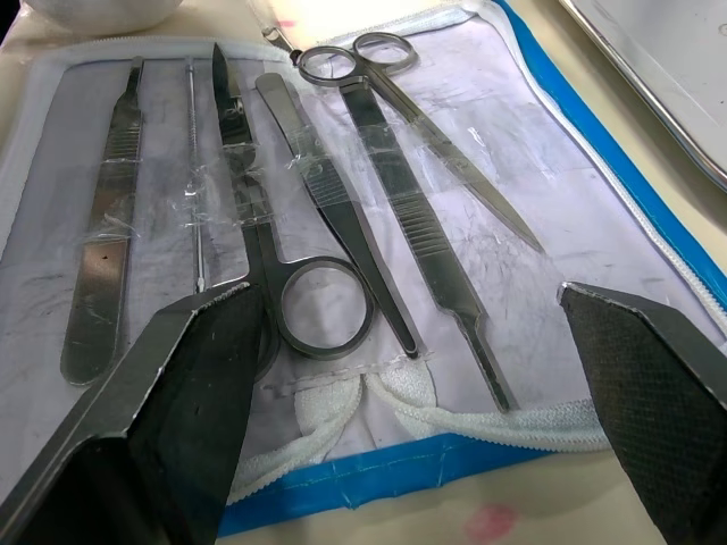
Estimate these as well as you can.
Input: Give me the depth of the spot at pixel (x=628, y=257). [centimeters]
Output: roughly 11.6 centimeters
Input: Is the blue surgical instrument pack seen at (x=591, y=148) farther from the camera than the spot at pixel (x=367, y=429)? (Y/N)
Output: Y
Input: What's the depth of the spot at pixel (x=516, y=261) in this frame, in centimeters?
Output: roughly 11.5 centimeters
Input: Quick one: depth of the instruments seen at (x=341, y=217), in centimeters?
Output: roughly 12.2 centimeters
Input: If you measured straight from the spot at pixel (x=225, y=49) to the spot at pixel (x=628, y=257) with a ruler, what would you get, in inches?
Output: roughly 6.2 inches
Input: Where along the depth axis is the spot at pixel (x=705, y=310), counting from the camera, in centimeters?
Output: roughly 10.5 centimeters
